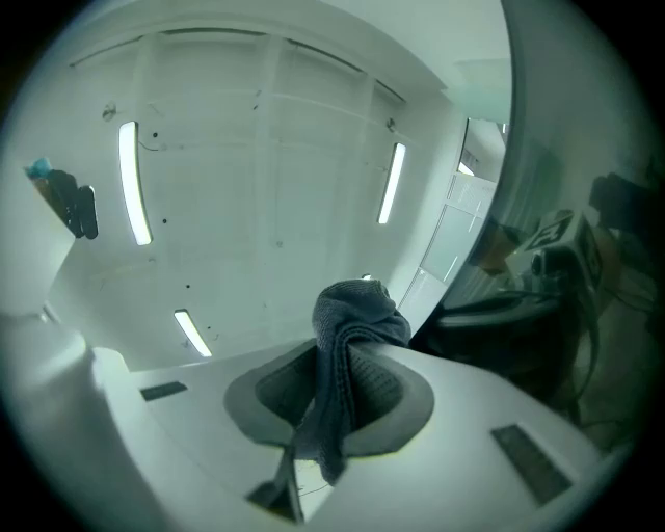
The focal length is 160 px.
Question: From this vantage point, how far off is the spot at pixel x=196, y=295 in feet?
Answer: 6.9 ft

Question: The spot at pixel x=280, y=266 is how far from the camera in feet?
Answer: 8.9 ft

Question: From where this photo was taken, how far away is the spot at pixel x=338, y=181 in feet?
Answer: 8.1 ft

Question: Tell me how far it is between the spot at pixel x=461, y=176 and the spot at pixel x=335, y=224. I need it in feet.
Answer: 7.3 ft

